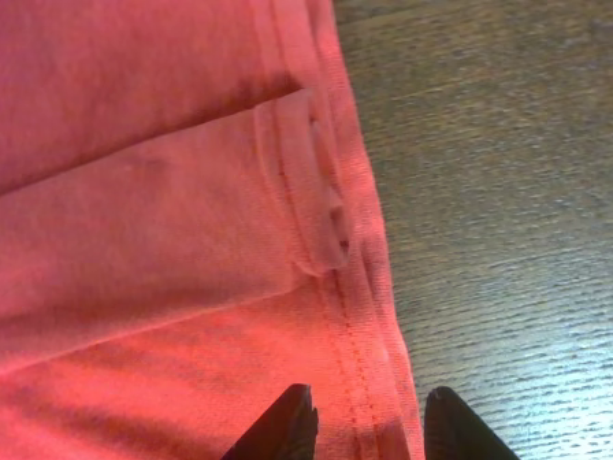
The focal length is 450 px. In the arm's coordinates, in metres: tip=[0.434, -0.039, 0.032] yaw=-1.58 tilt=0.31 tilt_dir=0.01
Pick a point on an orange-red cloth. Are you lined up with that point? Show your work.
Orange-red cloth: at (163, 271)
Where the gripper would land: (369, 352)
Error right in the image ≈ -0.059 m
Error up in the image ≈ 0.022 m
Image right, in the arm's axes = (cos(yaw), sin(yaw)) = (cos(-1.58), sin(-1.58)) = (-0.009, -1.000)
Image up, in the arm's axes = (-sin(yaw), cos(yaw)) = (1.000, -0.009)
Move = error right * image right + error up * image up = -0.059 * (-0.009, -1.000) + 0.022 * (1.000, -0.009) = (0.023, 0.059) m
Target = tip + move = (0.434, -0.039) + (0.023, 0.059) = (0.457, 0.020) m
Distance to move = sqrt(0.023^2 + 0.059^2) = 0.063 m
Lined up (within 0.02 m)? 0.063 >= 0.02, so no
